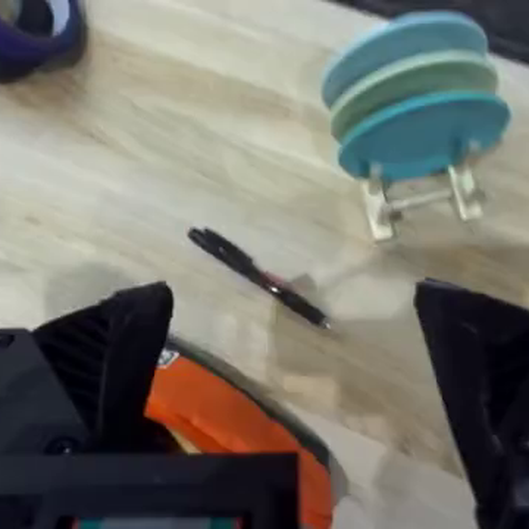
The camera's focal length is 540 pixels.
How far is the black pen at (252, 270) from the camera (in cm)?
42.9
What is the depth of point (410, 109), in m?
0.312
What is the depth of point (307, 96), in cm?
44.2
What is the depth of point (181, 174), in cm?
44.7
